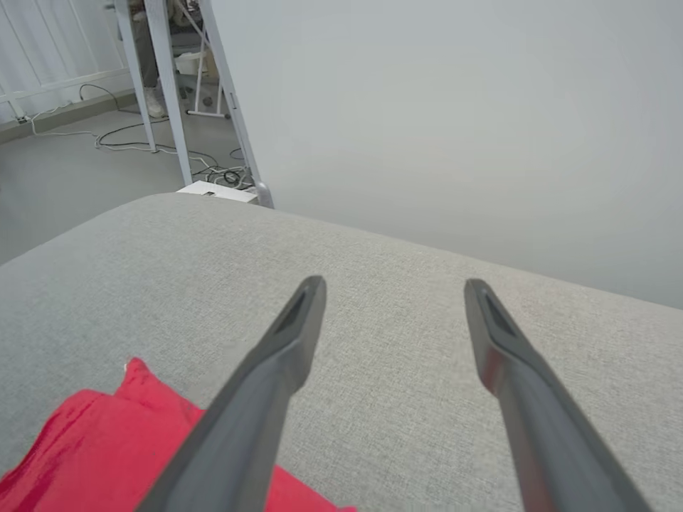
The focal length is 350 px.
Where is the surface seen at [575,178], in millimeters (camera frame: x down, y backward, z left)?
(-110, -458, -331)

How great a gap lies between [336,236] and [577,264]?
392 millimetres

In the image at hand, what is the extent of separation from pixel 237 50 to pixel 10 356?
635 millimetres

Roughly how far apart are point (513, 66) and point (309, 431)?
48.5cm

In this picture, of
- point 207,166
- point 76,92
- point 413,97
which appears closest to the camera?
point 413,97

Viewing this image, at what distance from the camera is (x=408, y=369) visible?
0.291 meters

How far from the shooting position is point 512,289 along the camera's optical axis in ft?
1.199

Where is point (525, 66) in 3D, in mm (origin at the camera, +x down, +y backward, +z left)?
(-247, -423, -238)

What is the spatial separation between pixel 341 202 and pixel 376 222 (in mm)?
96

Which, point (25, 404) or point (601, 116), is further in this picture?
point (601, 116)

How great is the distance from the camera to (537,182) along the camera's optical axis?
1.626ft

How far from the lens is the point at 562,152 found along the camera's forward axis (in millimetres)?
451

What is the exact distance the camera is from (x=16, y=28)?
2.162 m

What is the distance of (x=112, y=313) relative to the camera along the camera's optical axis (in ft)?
1.304

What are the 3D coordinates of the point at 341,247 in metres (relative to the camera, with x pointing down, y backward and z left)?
(-0.010, -0.456, -0.001)

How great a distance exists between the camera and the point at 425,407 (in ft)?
0.862

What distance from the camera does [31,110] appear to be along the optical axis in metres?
2.388

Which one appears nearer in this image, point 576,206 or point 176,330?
point 176,330

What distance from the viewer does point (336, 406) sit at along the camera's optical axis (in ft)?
0.900

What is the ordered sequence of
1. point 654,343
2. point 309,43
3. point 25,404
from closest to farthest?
point 654,343 < point 25,404 < point 309,43

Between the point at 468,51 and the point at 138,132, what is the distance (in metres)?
2.432

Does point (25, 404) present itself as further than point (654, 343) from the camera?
Yes

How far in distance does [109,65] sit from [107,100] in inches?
9.65
